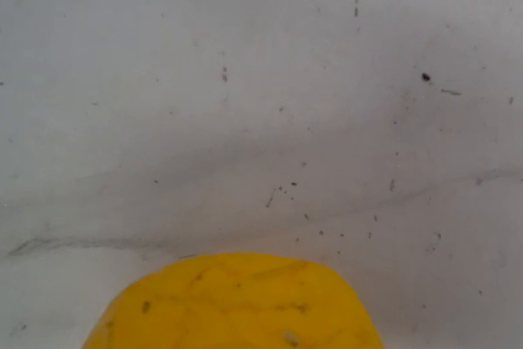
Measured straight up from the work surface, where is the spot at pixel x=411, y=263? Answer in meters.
0.000 metres

